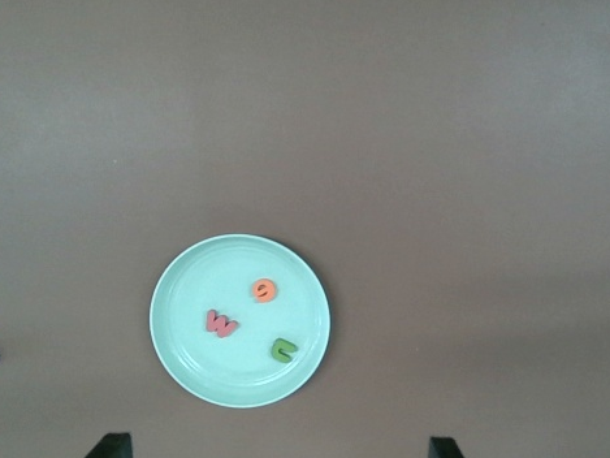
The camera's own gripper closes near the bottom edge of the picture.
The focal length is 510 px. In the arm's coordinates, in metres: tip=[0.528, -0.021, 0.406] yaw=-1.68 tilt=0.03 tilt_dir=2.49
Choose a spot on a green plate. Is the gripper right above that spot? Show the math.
Green plate: at (178, 277)
Spot straight below the gripper: (310, 269)
Error right in the image ≈ -0.147 m
Error up in the image ≈ -0.010 m
Image right, in the arm's axes = (cos(yaw), sin(yaw)) = (cos(-1.68), sin(-1.68)) = (-0.109, -0.994)
Image up, in the arm's axes = (-sin(yaw), cos(yaw)) = (0.994, -0.109)
Move = error right × image right + error up × image up = -0.147 × (-0.109, -0.994) + (-0.010) × (0.994, -0.109) = (0.006, 0.147) m
Target = tip + move = (0.528, -0.021) + (0.006, 0.147) = (0.534, 0.126) m
Length of the move = √(0.006² + 0.147²) = 0.147 m
Lined up (within 0.02 m)? 0.147 ≥ 0.02, so no
